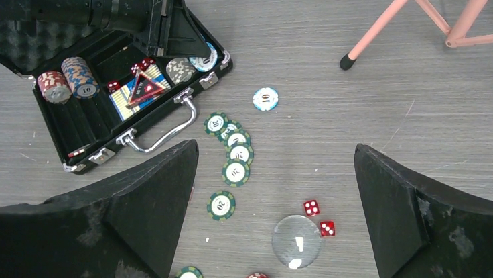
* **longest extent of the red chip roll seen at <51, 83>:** 5.7 centimeters
